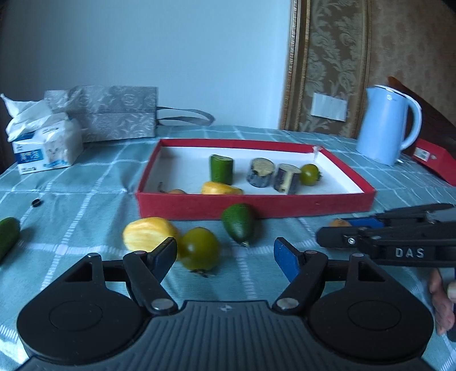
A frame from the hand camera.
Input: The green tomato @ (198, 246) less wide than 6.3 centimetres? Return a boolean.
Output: true
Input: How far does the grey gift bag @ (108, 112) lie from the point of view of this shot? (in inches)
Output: 15.9
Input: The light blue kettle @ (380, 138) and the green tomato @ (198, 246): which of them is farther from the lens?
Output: light blue kettle
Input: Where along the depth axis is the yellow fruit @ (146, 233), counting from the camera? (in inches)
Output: 6.3
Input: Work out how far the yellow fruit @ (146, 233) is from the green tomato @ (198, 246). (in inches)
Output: 1.7
